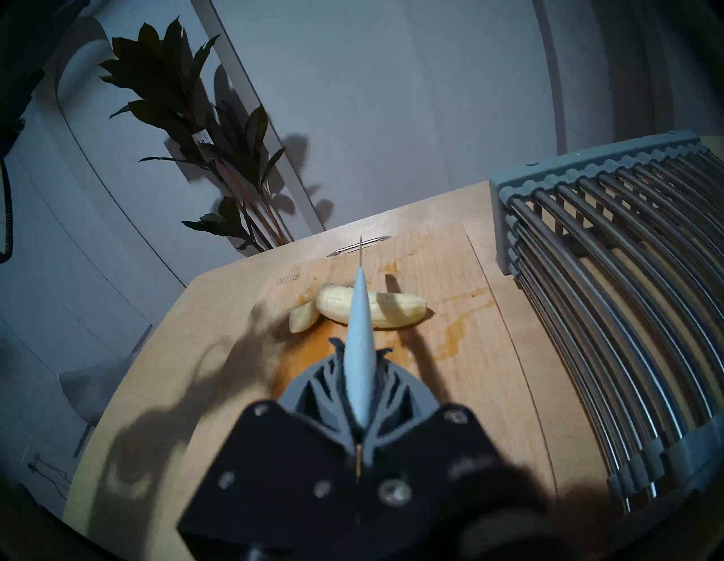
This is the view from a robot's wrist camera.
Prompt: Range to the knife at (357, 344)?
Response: 0.107 meters

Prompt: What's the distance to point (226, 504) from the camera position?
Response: 0.049 meters

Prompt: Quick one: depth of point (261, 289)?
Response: 0.392 meters

